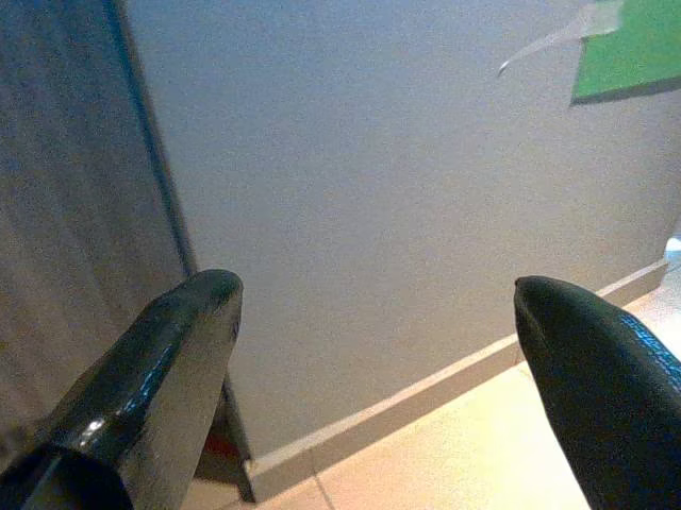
Operator: Is the spot at pixel (184,487) in excess of 20 centimeters from the lens?
1: Yes
2: No
Robot: 2
Operator: What's the spatial distance between the spot at pixel (548,359) and the spot at pixel (96,192)?
1: 61 centimeters
2: 41 centimeters
Robot: 1
Operator: Work out how far the spot at pixel (369,148) is from the camera's viewpoint.
1: 122 centimeters
2: 175 centimeters
3: 59 centimeters
4: 85 centimeters
Robot: 3
Operator: What's the depth to the spot at pixel (96,192)?
1: 177 centimeters
2: 56 centimeters
3: 316 centimeters
4: 99 centimeters
Robot: 2
Operator: Tell me: the spot at pixel (610,491) or the spot at pixel (281,133), which is nearer the camera?
1: the spot at pixel (281,133)
2: the spot at pixel (610,491)
Robot: 2
